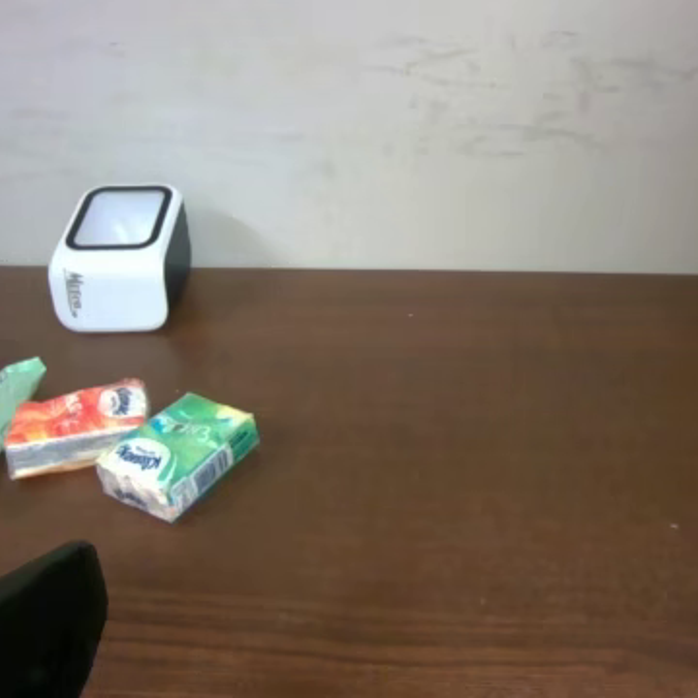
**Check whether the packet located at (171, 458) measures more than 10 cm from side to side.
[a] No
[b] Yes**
a

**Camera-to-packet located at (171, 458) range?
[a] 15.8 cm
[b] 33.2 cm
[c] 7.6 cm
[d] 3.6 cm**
b

